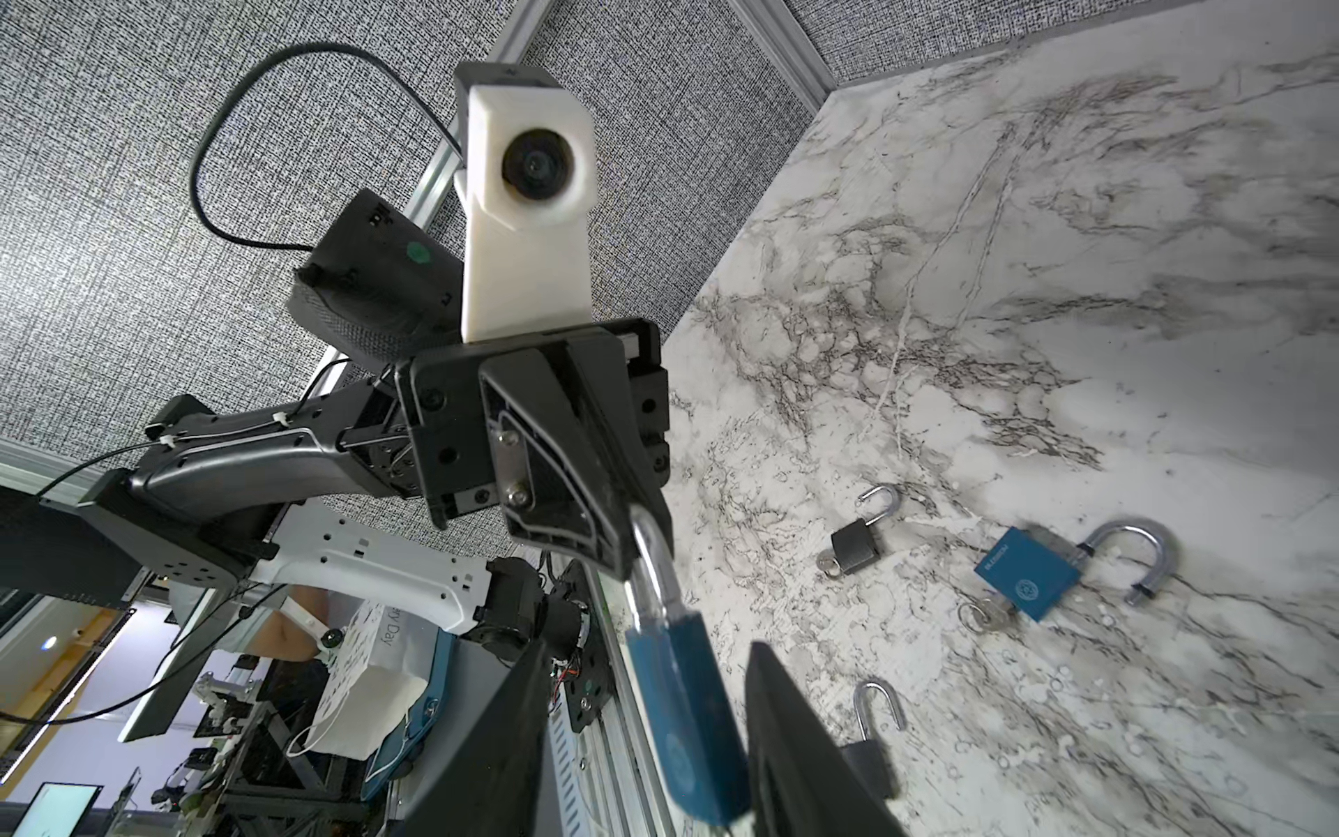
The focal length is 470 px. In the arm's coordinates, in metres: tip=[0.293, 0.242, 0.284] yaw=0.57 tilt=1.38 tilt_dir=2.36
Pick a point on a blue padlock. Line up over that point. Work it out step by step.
Blue padlock: pixel (694, 734)
Going straight down, the gripper lands at: (660, 673)
Gap right in the image ≈ 0.003 m
Gap up in the image ≈ -0.009 m
Image right, in the arm's axes = (cos(yaw), sin(yaw)) = (cos(0.57), sin(0.57)) = (0.842, 0.540)
Image up, in the arm's axes = (-sin(yaw), cos(yaw)) = (-0.540, 0.842)
Move = gap right × image right + gap up × image up = 0.003 × (0.842, 0.540) + (-0.009) × (-0.540, 0.842) = (0.007, -0.006) m
Goal = tip + move = (0.293, 0.242) + (0.007, -0.006) = (0.300, 0.236) m
Length of the move = √(0.007² + (-0.006)²) = 0.009 m
Already lined up (within 0.02 m)? 0.009 < 0.02, so yes
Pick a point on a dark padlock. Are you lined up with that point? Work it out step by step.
Dark padlock: pixel (853, 550)
Going straight down, the gripper lands at: (660, 673)
Gap right in the image ≈ -0.051 m, ignoring height (the point only appears right of the landing spot because of the viewpoint)
Gap up in the image ≈ 0.147 m
Image right, in the arm's axes = (cos(yaw), sin(yaw)) = (cos(0.57), sin(0.57)) = (0.842, 0.540)
Image up, in the arm's axes = (-sin(yaw), cos(yaw)) = (-0.540, 0.842)
Move = gap right × image right + gap up × image up = -0.051 × (0.842, 0.540) + 0.147 × (-0.540, 0.842) = (-0.122, 0.096) m
Goal = tip + move = (0.293, 0.242) + (-0.122, 0.096) = (0.171, 0.338) m
Length of the move = √((-0.122)² + 0.096²) = 0.155 m
Lined up (within 0.02 m)? 0.155 ≥ 0.02, so no
